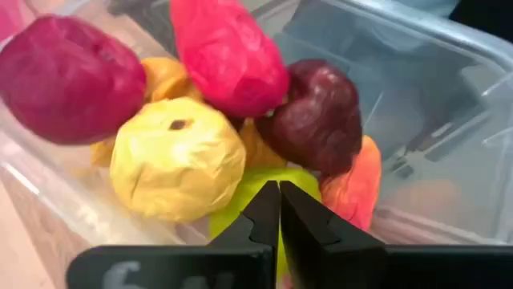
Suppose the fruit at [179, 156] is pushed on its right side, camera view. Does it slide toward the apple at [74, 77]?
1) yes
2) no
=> 1
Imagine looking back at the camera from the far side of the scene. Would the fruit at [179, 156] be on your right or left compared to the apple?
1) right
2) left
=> 2
